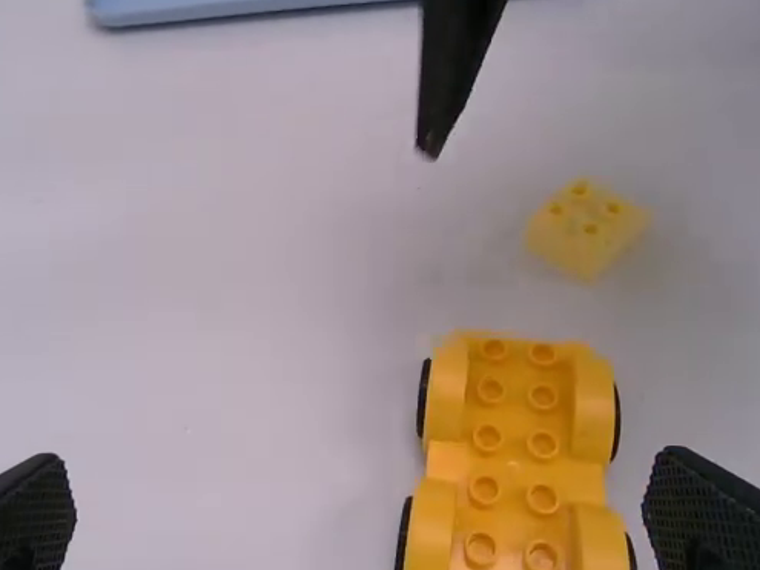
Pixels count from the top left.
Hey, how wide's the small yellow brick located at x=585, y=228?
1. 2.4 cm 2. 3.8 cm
2. 3.8 cm

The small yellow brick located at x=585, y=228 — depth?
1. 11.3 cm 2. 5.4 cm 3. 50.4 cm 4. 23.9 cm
4. 23.9 cm

